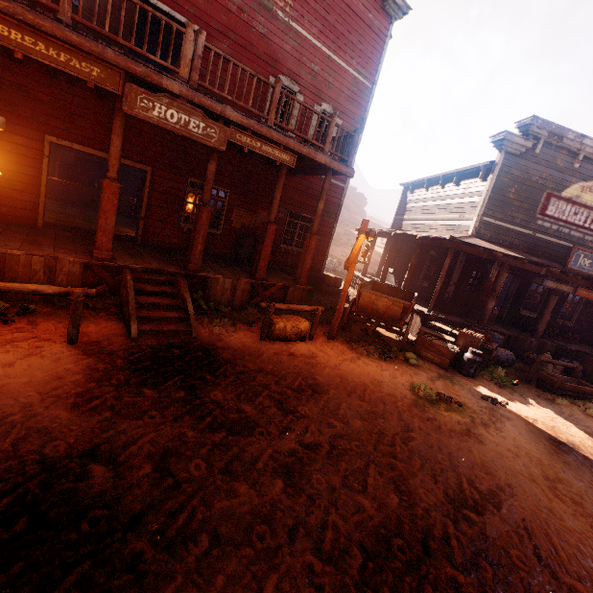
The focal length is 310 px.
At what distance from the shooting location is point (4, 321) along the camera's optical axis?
200 inches

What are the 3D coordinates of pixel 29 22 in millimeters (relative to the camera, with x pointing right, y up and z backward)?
(-4069, 4174, -4674)

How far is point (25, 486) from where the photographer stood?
2675 mm

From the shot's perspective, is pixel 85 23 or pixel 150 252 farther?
pixel 150 252

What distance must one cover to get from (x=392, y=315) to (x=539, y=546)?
526 cm

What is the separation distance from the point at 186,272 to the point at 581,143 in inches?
609

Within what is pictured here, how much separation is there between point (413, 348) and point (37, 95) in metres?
12.1

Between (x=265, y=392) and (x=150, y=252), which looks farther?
(x=150, y=252)

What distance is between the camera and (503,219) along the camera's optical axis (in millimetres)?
12510

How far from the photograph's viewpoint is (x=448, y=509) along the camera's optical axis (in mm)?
3701

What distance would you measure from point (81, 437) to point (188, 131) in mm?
5824

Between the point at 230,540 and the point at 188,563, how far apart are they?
38 centimetres

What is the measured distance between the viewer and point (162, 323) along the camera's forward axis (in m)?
6.35

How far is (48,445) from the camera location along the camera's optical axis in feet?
10.3

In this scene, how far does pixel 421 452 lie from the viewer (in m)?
4.66

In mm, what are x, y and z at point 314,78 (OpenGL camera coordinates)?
(645, 7910, -11059)

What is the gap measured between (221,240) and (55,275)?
5.53 metres

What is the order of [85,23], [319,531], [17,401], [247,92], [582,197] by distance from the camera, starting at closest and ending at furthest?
[319,531], [17,401], [85,23], [247,92], [582,197]

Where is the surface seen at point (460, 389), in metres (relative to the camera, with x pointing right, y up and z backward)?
(4.03, -2.27, -7.55)

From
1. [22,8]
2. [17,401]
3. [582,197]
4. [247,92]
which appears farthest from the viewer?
[582,197]

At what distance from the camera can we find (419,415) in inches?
228

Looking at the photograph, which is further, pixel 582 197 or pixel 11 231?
pixel 582 197

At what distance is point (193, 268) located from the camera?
787 centimetres
